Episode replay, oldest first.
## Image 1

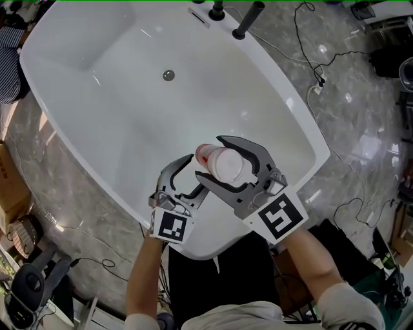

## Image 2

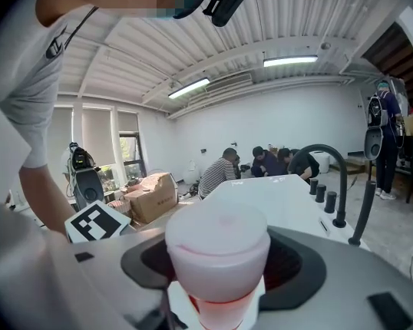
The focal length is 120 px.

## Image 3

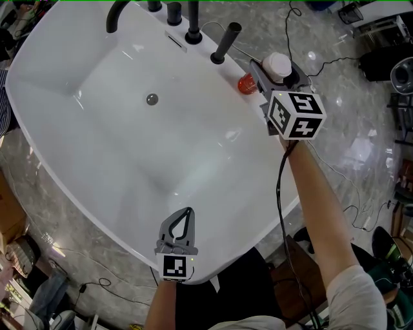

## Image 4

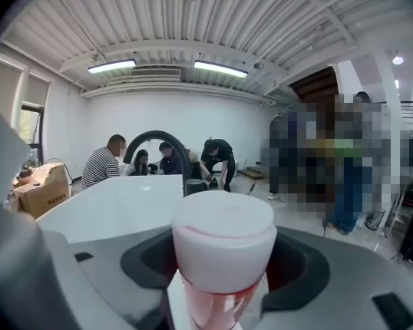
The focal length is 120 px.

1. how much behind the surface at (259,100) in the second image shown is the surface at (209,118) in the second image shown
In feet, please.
Around 2.7 ft, I think.
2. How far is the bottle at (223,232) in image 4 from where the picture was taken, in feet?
I'd estimate 0.2 ft.
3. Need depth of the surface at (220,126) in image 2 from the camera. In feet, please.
Looks like 12.4 ft.
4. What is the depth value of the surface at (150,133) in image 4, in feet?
Approximately 0.9 ft.
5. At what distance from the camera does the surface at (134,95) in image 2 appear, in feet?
I'd estimate 9.4 ft.
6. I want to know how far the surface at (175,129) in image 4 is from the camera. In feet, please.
I'd estimate 11.1 ft.
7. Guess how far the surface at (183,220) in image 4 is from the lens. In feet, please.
That's 0.2 ft.
